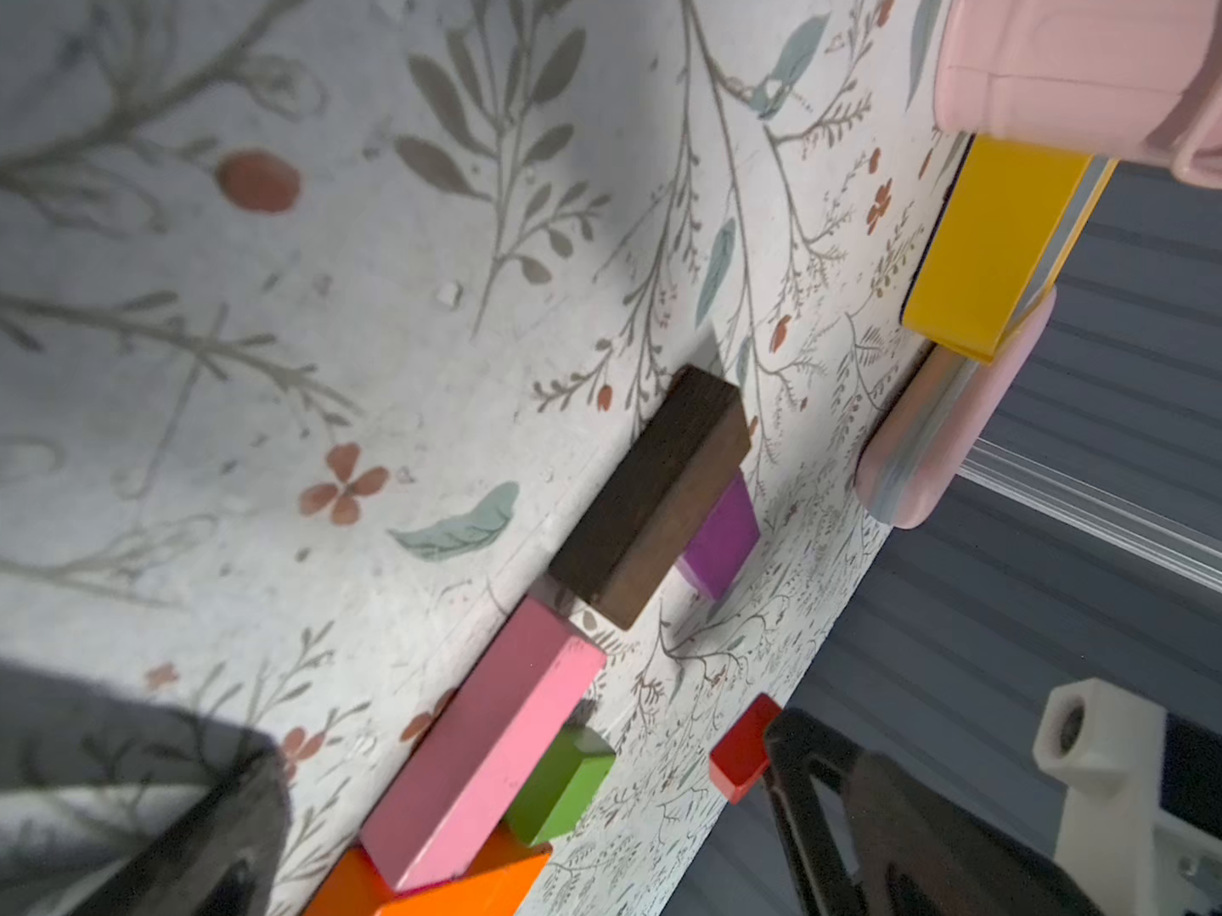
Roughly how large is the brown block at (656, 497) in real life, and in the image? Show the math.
True span ~ 5.9 cm
Opposite edges: (586, 601), (734, 385)
Apparent span = sqrt((734 - 586)**2 + (601 - 385)**2) = 262 px
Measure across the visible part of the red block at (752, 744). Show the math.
True span ~ 3.2 cm
Opposite edges: (717, 787), (780, 711)
Apparent span = sqrt((780 - 717)**2 + (787 - 711)**2) = 99 px
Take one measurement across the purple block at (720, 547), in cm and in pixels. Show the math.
True span ~ 3.0 cm
Opposite edges: (694, 587), (751, 503)
Apparent span = sqrt((751 - 694)**2 + (587 - 503)**2) = 102 px
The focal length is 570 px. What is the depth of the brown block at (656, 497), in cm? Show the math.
Depth = focal length * true span / apparent span = 570 * 5.9 / 262 = 12.8 cm
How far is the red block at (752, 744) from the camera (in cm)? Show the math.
Depth = focal length * true span / apparent span = 570 * 3.2 / 99 = 18.4 cm
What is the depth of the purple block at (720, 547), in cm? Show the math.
Depth = focal length * true span / apparent span = 570 * 3.0 / 102 = 16.8 cm
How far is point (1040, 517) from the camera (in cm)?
72.0
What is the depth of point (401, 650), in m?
0.108
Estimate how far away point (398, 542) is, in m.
0.096
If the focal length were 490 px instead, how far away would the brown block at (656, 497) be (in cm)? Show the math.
Depth = focal length * true span / apparent span = 490 * 5.9 / 262 = 11.0 cm
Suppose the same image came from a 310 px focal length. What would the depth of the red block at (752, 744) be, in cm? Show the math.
Depth = focal length * true span / apparent span = 310 * 3.2 / 99 = 10.0 cm
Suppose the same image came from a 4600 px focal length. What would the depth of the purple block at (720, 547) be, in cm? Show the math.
Depth = focal length * true span / apparent span = 4600 * 3.0 / 102 = 135.3 cm
